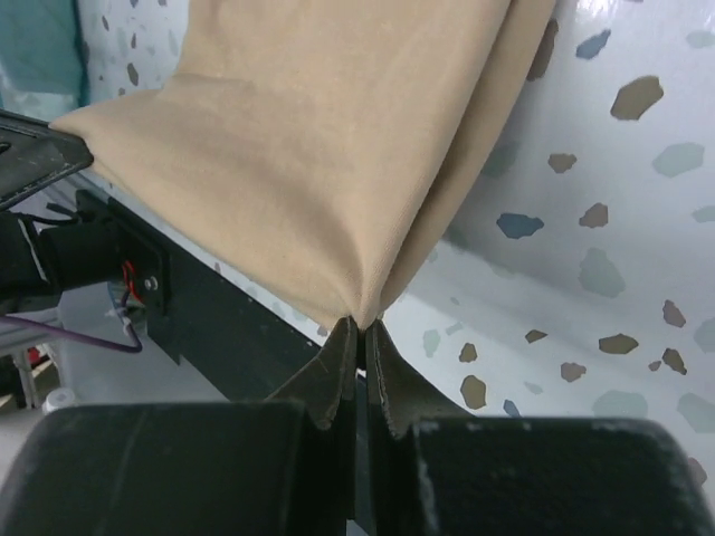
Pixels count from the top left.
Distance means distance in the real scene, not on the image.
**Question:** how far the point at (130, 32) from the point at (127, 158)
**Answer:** About 8.5 inches

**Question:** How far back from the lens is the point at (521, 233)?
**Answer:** About 7.3 inches

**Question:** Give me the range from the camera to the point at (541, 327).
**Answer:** About 7.5 inches

